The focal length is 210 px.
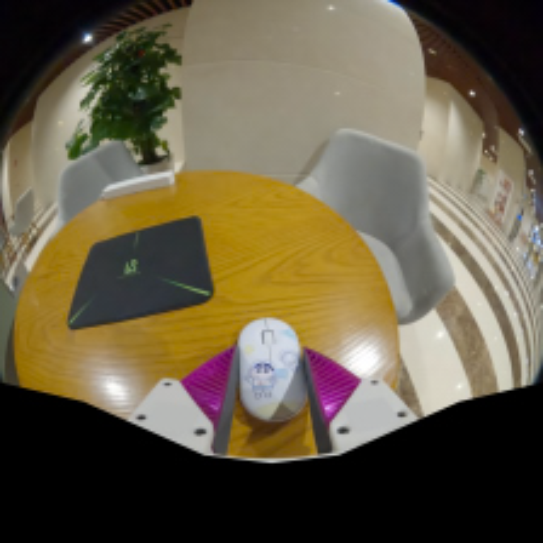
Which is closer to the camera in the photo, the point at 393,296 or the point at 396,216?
the point at 393,296

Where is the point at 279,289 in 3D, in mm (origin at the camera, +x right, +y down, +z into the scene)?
(10, 24, 265)

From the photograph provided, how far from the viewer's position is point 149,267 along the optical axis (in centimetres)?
27.7

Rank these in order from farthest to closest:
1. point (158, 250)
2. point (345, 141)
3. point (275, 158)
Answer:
point (275, 158) > point (345, 141) > point (158, 250)

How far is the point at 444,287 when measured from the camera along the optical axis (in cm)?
51.9

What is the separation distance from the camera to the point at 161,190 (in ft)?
1.537

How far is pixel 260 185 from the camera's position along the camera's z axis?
477 millimetres

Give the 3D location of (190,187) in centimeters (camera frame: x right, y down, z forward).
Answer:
(-20.2, -20.5, 47.1)

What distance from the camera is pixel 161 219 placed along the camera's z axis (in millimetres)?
371

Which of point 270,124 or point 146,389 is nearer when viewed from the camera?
point 146,389

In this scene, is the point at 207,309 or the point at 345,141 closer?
the point at 207,309

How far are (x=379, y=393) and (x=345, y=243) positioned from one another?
0.938 feet

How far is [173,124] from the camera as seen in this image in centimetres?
282.5

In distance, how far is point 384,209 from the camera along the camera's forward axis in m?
0.877

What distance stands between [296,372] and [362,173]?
3.177 ft

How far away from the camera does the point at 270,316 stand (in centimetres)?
23.7

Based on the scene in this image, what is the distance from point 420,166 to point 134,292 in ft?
3.711

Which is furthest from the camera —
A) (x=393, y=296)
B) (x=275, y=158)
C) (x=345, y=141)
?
(x=275, y=158)

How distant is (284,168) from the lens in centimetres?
100.7

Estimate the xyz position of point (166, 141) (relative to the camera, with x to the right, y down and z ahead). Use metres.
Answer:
(-0.930, -1.134, 1.431)

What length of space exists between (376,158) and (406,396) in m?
1.294

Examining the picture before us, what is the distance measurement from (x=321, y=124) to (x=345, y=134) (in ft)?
0.491

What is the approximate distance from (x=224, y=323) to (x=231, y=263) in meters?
0.096
